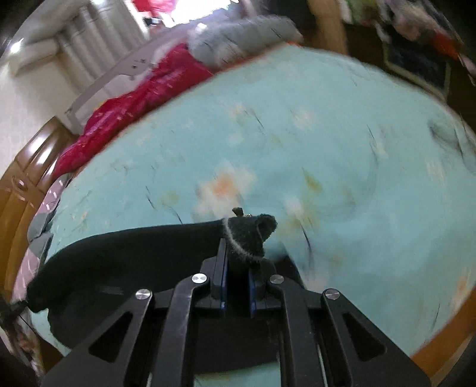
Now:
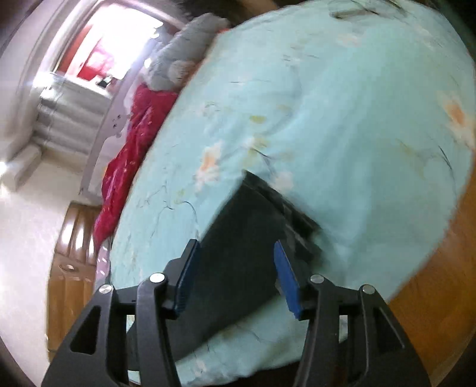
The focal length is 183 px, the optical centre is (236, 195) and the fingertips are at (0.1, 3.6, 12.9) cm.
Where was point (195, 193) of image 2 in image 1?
[193, 213]
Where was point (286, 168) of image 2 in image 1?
[326, 269]
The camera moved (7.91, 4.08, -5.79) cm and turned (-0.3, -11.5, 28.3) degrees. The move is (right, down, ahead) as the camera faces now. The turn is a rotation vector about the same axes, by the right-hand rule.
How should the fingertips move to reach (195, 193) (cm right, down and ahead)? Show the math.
Same point in image 1: (193, 213)
Lens distortion: small
Corrected for the turn = (193, 213) rotated by (0.3, 11.5, -28.3) degrees = (242, 221)
Shift in x = 242 - 195 = 47 px
Pixels from centre = 242 - 236 = 6 px
Depth = (focal length * move right - pixels from centre * move ahead) / shift = (183 * 7.91 - 6 * (-5.79)) / 47 = (1447.53 - (-34.74)) / 47 = 1482.27 / 47 = 31.5 cm
Right of the camera = (x - centre x) * depth / focal length = (195 - 236) * 31.5 / 183 = -7.1 cm
Down from the camera = (y - centre y) * depth / focal length = (193 - 195) * 31.5 / 183 = -0.3 cm
From the fingertips = (right, down, depth) - fingertips = (-7.1, -0.3, 31.5) - (0.1, 3.6, 12.9) = (-7.2, -3.9, 18.6) cm
Is that point where the fingertips would close? no
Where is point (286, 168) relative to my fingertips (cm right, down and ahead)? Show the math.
Same point in image 1: (326, 269)
Lens distortion: too large to triangulate
Depth ~ 17.8 cm
Right of the camera ~ 5.0 cm
Down from the camera ~ -2.7 cm
From the fingertips = (right, down, depth) - fingertips = (5.0, -2.7, 17.8) - (0.1, 3.6, 12.9) = (4.9, -6.3, 4.9) cm
Is that point where the fingertips would close? no
